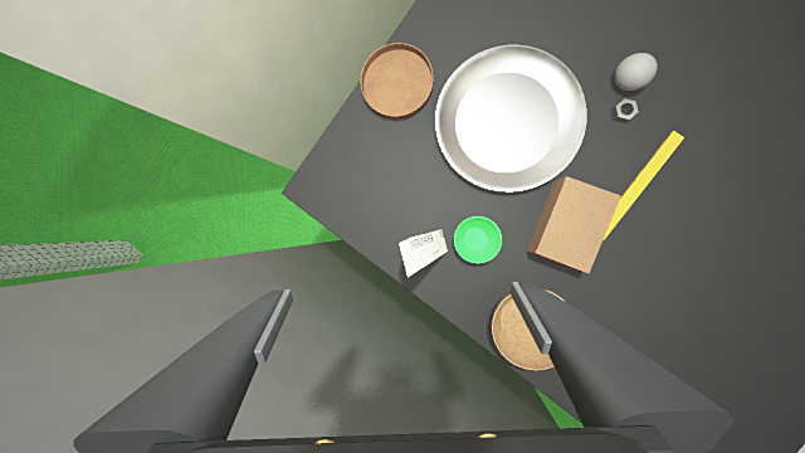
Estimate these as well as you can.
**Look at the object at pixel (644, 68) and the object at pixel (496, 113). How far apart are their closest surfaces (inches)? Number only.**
2.2

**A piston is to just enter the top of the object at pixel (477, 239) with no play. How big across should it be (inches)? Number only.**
3.0

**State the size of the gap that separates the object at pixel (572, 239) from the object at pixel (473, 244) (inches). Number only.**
2.0

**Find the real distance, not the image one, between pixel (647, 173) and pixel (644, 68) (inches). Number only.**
6.5

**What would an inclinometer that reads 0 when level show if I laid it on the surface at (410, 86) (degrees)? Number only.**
0

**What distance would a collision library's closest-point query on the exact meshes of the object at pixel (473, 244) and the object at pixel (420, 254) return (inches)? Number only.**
0.8

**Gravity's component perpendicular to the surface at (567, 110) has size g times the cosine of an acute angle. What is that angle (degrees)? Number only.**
26

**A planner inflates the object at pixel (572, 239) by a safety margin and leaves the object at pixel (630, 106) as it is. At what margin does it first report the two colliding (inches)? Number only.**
5.2

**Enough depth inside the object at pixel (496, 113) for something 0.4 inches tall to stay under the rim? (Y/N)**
Y

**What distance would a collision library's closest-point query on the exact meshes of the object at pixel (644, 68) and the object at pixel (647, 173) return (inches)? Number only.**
3.7

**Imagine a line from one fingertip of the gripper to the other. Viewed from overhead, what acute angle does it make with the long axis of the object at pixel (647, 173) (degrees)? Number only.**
52

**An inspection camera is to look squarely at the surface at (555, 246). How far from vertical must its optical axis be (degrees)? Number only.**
0

